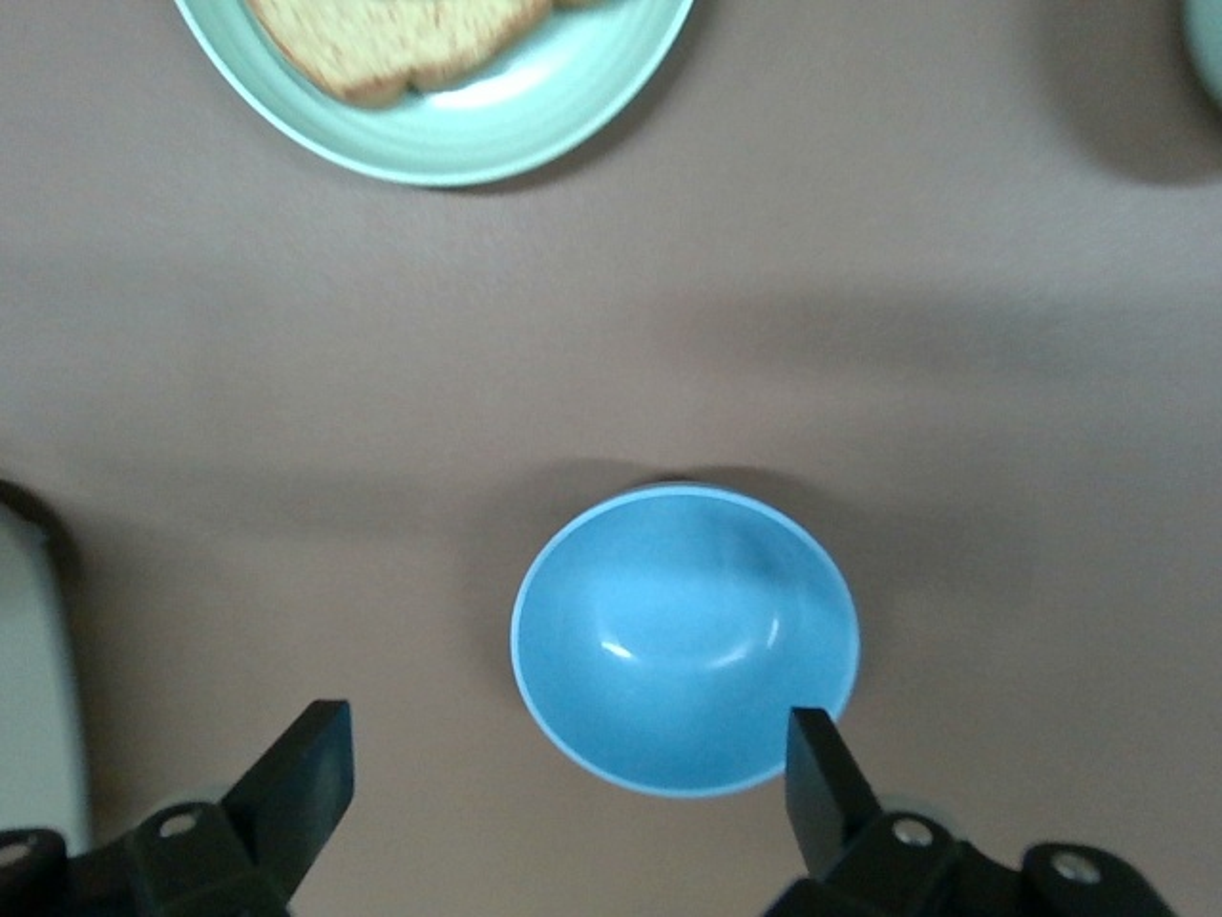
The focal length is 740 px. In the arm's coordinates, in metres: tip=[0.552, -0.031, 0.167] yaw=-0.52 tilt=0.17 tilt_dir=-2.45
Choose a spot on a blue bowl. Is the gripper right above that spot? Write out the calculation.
Blue bowl: at (680, 616)
Going straight down, the gripper lands at: (615, 519)
Offset right in the picture ≈ 0.029 m
Offset up in the picture ≈ -0.048 m
Picture right, in the arm's axes = (cos(yaw), sin(yaw)) = (cos(-0.52), sin(-0.52)) = (0.868, -0.497)
Picture up, in the arm's axes = (-sin(yaw), cos(yaw)) = (0.497, 0.868)
Move = offset right · picture right + offset up · picture up = 0.029 · (0.868, -0.497) + (-0.048) · (0.497, 0.868) = (0.001, -0.056) m
Goal = tip + move = (0.552, -0.031) + (0.001, -0.056) = (0.553, -0.087) m
Length of the move = √(0.001² + (-0.056)²) = 0.056 m
Lined up (within 0.02 m)? 0.056 ≥ 0.02, so no
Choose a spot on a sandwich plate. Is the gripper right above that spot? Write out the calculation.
Sandwich plate: at (566, 81)
Going straight down, the gripper lands at: (615, 519)
Offset right in the picture ≈ -0.014 m
Offset up in the picture ≈ 0.174 m
Picture right, in the arm's axes = (cos(yaw), sin(yaw)) = (cos(-0.52), sin(-0.52)) = (0.868, -0.497)
Picture up, in the arm's axes = (-sin(yaw), cos(yaw)) = (0.497, 0.868)
Move = offset right · picture right + offset up · picture up = -0.014 · (0.868, -0.497) + 0.174 · (0.497, 0.868) = (0.074, 0.158) m
Goal = tip + move = (0.552, -0.031) + (0.074, 0.158) = (0.626, 0.127) m
Length of the move = √(0.074² + 0.158²) = 0.174 m
Lined up (within 0.02 m)? 0.174 ≥ 0.02, so no
